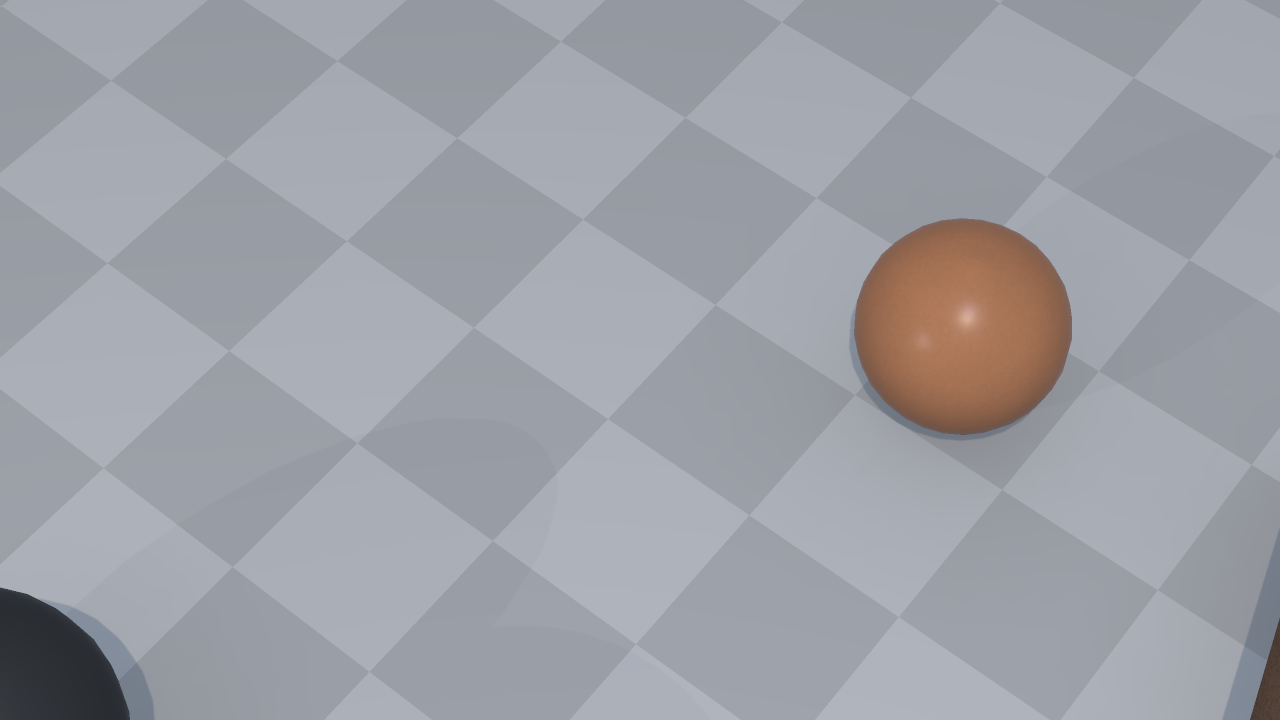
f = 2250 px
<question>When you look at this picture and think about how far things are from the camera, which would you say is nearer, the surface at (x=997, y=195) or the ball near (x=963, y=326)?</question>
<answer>the ball near (x=963, y=326)</answer>
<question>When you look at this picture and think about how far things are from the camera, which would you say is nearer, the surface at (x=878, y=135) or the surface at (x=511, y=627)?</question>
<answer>the surface at (x=511, y=627)</answer>
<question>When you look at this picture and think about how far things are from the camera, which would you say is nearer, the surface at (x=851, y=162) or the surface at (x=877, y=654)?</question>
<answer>the surface at (x=877, y=654)</answer>
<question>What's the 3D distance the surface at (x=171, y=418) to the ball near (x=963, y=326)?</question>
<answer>6.4in</answer>
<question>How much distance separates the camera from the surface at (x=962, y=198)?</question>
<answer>19.3in</answer>
